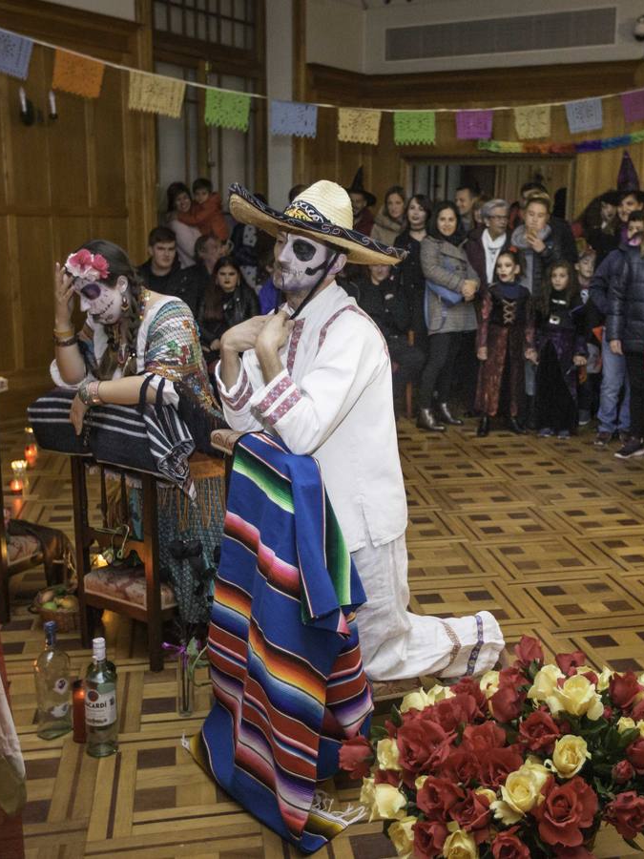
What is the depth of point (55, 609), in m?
3.47
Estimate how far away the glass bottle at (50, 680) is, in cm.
281.4
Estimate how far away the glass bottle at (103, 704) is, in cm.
263.7
